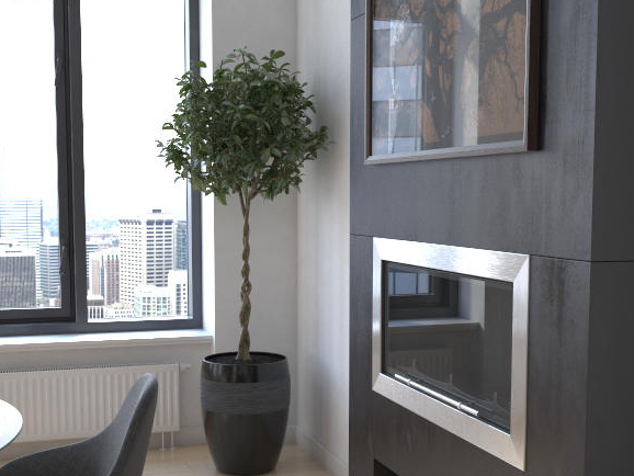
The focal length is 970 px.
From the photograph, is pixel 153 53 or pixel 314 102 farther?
pixel 153 53

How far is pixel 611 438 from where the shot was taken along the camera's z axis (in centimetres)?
203

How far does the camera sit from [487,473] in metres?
2.43

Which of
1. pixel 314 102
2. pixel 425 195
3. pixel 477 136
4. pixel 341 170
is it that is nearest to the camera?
pixel 477 136

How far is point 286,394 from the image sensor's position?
464 cm

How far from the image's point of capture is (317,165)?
191 inches

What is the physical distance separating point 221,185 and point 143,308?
1.24 meters

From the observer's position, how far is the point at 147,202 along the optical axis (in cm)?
541

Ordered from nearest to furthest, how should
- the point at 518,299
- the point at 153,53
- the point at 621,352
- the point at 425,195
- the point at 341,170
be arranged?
the point at 621,352 < the point at 518,299 < the point at 425,195 < the point at 341,170 < the point at 153,53

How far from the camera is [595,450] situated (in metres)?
2.02

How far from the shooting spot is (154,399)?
7.50 ft

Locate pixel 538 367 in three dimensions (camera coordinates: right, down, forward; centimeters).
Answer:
(50, 30, 220)

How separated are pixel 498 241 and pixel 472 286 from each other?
0.20 meters

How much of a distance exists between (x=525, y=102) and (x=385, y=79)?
35.5 inches

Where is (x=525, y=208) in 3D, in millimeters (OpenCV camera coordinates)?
(483, -67, 2249)

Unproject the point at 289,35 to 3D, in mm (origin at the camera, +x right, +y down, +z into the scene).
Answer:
(-144, -1050, 5134)

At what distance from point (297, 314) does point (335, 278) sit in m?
0.68

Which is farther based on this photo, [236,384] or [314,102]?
[314,102]

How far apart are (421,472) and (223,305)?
2418mm

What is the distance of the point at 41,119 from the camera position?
5.23 meters

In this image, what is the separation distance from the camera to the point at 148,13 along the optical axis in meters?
5.38

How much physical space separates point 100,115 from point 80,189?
43cm
